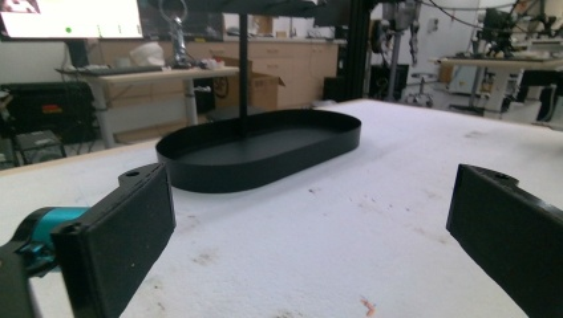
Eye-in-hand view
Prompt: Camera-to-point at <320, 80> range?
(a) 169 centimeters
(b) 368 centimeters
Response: (b) 368 centimeters

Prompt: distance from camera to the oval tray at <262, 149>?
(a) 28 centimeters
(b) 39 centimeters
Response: (b) 39 centimeters

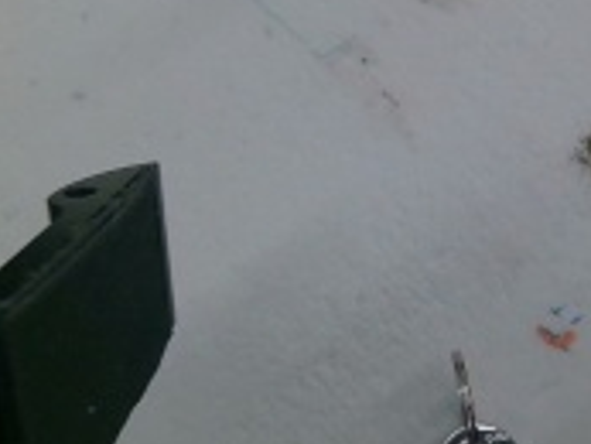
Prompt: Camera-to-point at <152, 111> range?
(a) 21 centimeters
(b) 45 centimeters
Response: (a) 21 centimeters

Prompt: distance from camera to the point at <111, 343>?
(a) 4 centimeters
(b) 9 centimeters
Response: (b) 9 centimeters

